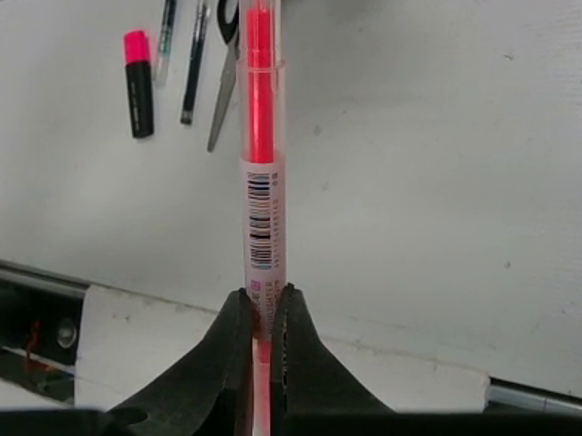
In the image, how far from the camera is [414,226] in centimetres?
41.8

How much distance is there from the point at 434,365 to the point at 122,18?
0.463 meters

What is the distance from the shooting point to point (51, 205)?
2.131ft

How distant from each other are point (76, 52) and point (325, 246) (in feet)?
1.262

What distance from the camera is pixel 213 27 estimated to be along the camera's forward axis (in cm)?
53.9

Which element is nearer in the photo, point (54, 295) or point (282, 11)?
point (282, 11)

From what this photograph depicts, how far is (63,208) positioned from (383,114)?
0.380m

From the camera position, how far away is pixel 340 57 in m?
0.464

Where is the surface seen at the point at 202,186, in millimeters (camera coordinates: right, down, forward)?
(-79, -28, 529)

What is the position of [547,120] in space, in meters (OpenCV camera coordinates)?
(0.164, -0.062, 0.376)

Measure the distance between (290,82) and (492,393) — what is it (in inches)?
11.18

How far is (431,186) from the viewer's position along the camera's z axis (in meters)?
0.414

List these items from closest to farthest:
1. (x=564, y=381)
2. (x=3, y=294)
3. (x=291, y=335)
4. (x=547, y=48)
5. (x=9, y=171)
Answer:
(x=291, y=335), (x=564, y=381), (x=547, y=48), (x=3, y=294), (x=9, y=171)

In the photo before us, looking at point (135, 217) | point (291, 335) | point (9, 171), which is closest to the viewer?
point (291, 335)

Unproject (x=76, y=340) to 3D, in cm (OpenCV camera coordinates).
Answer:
(-22.1, 12.6, 60.1)

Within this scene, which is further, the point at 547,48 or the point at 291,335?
the point at 547,48

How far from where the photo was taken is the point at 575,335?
0.356 metres

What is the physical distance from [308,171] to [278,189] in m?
0.346

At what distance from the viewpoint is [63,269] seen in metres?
0.629

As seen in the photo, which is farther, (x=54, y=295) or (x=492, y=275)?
(x=54, y=295)

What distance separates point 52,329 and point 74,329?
0.037 meters

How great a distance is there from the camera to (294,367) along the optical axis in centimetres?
9.3

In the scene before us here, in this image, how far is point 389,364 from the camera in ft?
1.364
